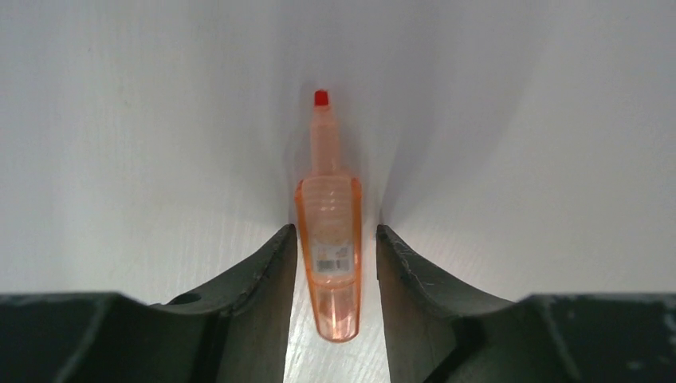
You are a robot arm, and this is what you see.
Not the pixel distance, the real one: how far is the surface at (619, 71) from the surface at (188, 102)?
Options: 66 centimetres | 32 centimetres | 16 centimetres
Answer: 16 centimetres
From this vantage point, how far off is the surface at (16, 61)?
Options: 12 centimetres | 22 centimetres | 39 centimetres
Answer: 12 centimetres
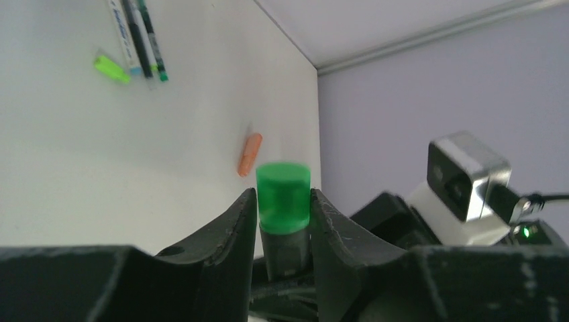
Not the pixel distance, the real one: how far is the surface at (249, 140) from the surface at (524, 168)?
Options: 58 centimetres | 30 centimetres
Answer: 58 centimetres
From this vantage point, how far off is the surface at (259, 51)?
Options: 59 centimetres | 129 centimetres
Answer: 59 centimetres
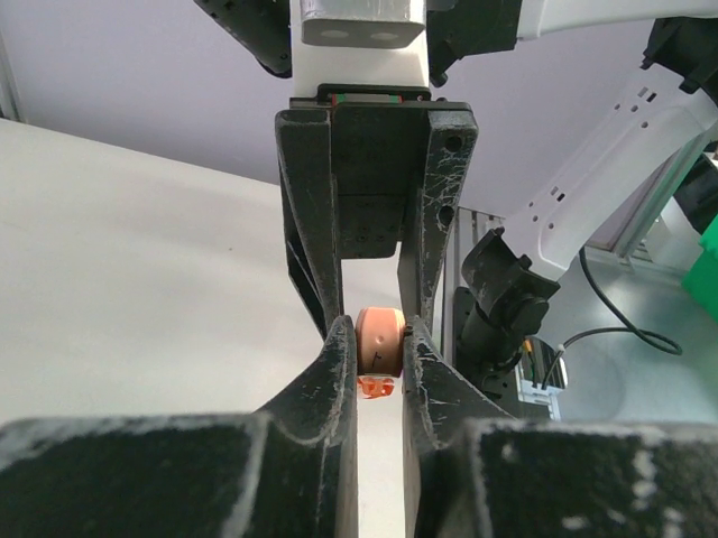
Not the pixel distance, the real one: how far is the surface at (711, 407) from the surface at (67, 145)?
Options: 62 centimetres | 94 centimetres
Answer: 94 centimetres
From this vantage point, how far off is the surface at (119, 212)?
Options: 64 centimetres | 129 centimetres
Answer: 64 centimetres
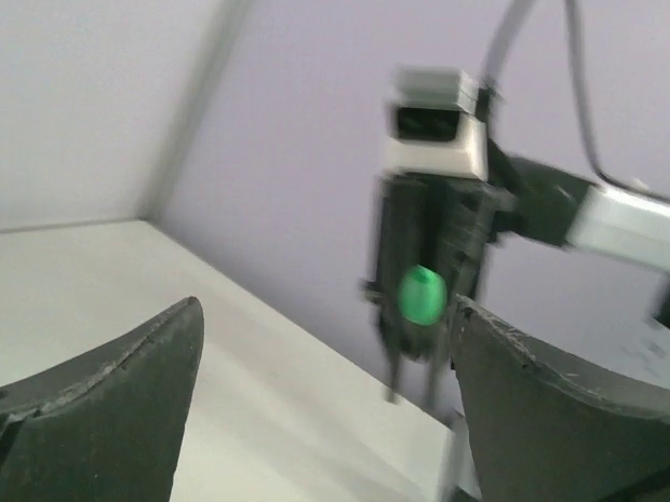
Not the pixel distance, the real one: how far is the surface at (242, 110) from the surface at (170, 105)?
Options: 14 centimetres | 9 centimetres
Answer: 14 centimetres
From this vantage point, how far off is the surface at (660, 212)?
Options: 37 centimetres | 57 centimetres | 24 centimetres | 16 centimetres
Answer: 37 centimetres
